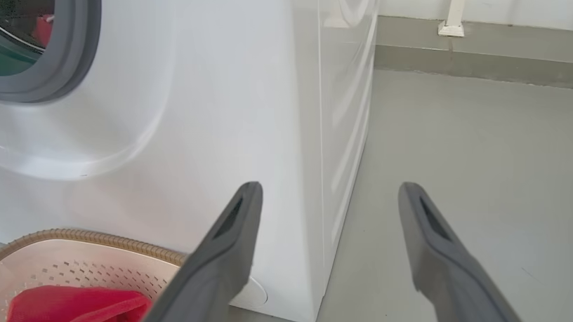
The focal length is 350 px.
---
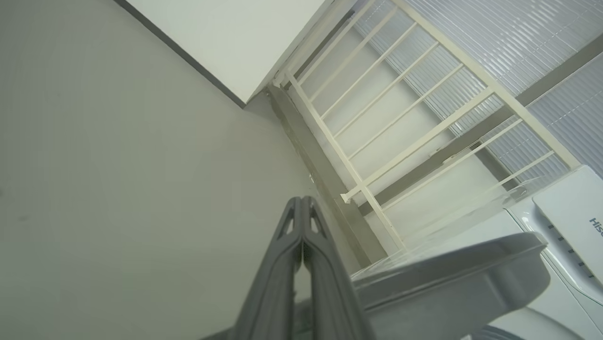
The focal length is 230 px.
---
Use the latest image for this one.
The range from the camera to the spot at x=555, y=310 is 35.8 cm.
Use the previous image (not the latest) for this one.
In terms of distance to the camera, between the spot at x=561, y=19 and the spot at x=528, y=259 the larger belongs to the spot at x=561, y=19.
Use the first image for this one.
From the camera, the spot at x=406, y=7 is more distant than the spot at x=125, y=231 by 67.8 cm.
